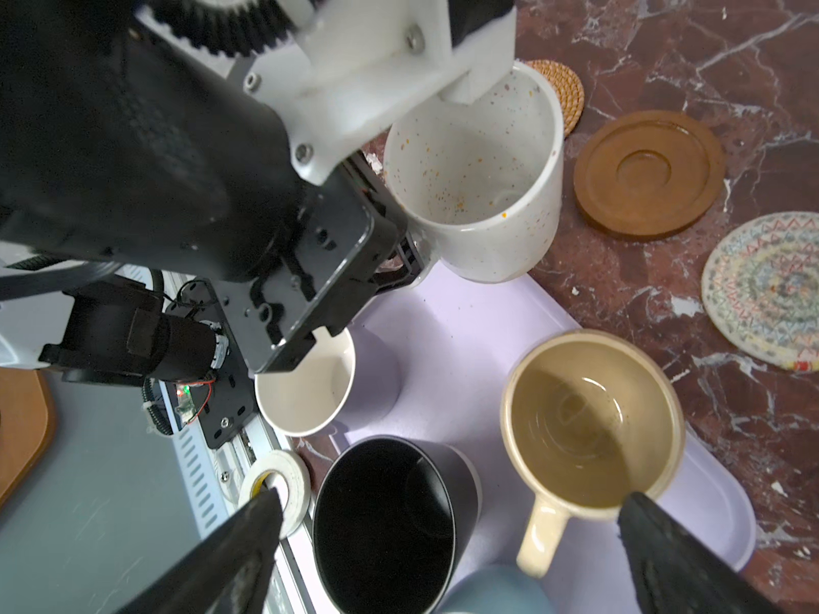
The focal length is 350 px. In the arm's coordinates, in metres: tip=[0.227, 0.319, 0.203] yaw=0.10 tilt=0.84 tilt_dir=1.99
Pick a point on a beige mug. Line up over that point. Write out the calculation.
Beige mug: pixel (593, 416)
Spot straight below the gripper: (511, 471)
Error right in the picture ≈ 0.047 m
Error up in the picture ≈ 0.029 m
Picture right, in the arm's axes = (cos(yaw), sin(yaw)) = (cos(0.10), sin(0.10)) = (0.995, 0.100)
Picture up, in the arm's axes = (-sin(yaw), cos(yaw)) = (-0.100, 0.995)
Move = error right × picture right + error up × picture up = 0.047 × (0.995, 0.100) + 0.029 × (-0.100, 0.995) = (0.044, 0.034) m
Target = tip + move = (0.227, 0.319) + (0.044, 0.034) = (0.271, 0.353) m
Length of the move = √(0.044² + 0.034²) = 0.056 m
Lined up before moving (within 0.02 m)? 0.056 ≥ 0.02, so no
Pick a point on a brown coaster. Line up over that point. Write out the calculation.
Brown coaster: pixel (650, 162)
Spot straight below the gripper: (511, 471)
Error right in the picture ≈ 0.115 m
Error up in the picture ≈ 0.220 m
Picture right, in the arm's axes = (cos(yaw), sin(yaw)) = (cos(0.10), sin(0.10)) = (0.995, 0.100)
Picture up, in the arm's axes = (-sin(yaw), cos(yaw)) = (-0.100, 0.995)
Move = error right × picture right + error up × picture up = 0.115 × (0.995, 0.100) + 0.220 × (-0.100, 0.995) = (0.092, 0.230) m
Target = tip + move = (0.227, 0.319) + (0.092, 0.230) = (0.319, 0.549) m
Length of the move = √(0.092² + 0.230²) = 0.248 m
Lined up before moving (within 0.02 m)? 0.248 ≥ 0.02, so no
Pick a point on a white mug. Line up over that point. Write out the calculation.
White mug: pixel (473, 160)
Spot straight below the gripper: (511, 471)
Error right in the picture ≈ -0.014 m
Error up in the picture ≈ 0.183 m
Picture right, in the arm's axes = (cos(yaw), sin(yaw)) = (cos(0.10), sin(0.10)) = (0.995, 0.100)
Picture up, in the arm's axes = (-sin(yaw), cos(yaw)) = (-0.100, 0.995)
Move = error right × picture right + error up × picture up = -0.014 × (0.995, 0.100) + 0.183 × (-0.100, 0.995) = (-0.032, 0.181) m
Target = tip + move = (0.227, 0.319) + (-0.032, 0.181) = (0.195, 0.500) m
Length of the move = √((-0.032)² + 0.181²) = 0.184 m
Lined up before moving (within 0.02 m)? 0.184 ≥ 0.02, so no
